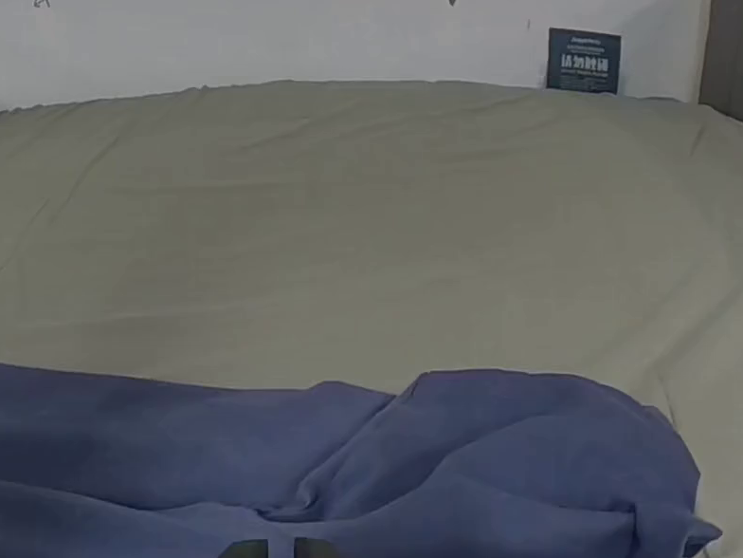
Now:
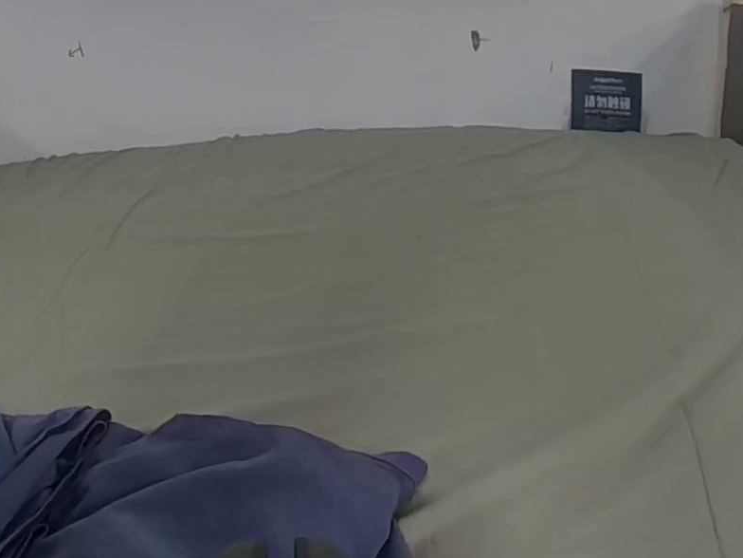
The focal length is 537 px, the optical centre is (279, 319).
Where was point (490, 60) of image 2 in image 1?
[466, 16]
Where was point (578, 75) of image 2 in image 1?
[556, 34]
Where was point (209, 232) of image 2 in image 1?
[173, 182]
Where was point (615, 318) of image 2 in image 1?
[589, 277]
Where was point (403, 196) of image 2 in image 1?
[373, 148]
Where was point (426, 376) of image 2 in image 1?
[394, 330]
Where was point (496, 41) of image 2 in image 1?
out of view
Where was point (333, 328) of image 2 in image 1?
[297, 281]
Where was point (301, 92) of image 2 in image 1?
[272, 43]
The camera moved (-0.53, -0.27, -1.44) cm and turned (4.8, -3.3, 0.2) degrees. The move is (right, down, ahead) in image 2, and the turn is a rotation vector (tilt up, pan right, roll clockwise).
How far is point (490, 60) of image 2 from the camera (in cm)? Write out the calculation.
In image 1: (466, 16)
Lens distortion: too large to triangulate
Estimated depth ≈ 104.9 cm
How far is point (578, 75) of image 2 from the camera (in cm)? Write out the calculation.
In image 1: (556, 34)
Lens distortion: too large to triangulate
Estimated depth ≈ 101.1 cm
